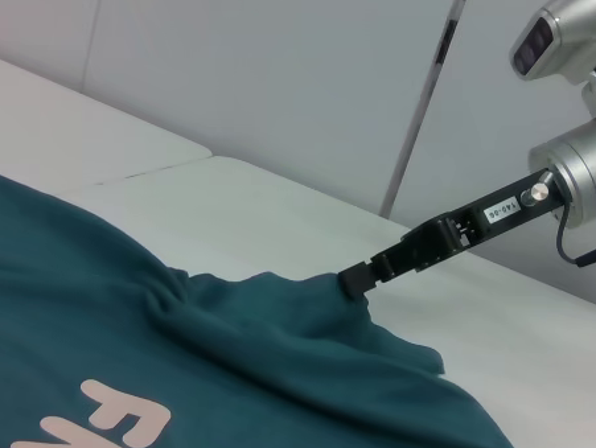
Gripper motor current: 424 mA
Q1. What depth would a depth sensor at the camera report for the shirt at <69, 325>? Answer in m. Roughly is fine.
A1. 0.44

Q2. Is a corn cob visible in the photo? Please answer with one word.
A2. No

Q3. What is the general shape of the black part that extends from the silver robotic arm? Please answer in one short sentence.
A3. The black part is long and narrow.

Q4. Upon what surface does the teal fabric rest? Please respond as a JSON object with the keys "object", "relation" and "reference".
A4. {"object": "teal fabric", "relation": "on", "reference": "white table"}

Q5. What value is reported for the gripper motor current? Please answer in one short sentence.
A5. The gripper motor current is 424 mA.

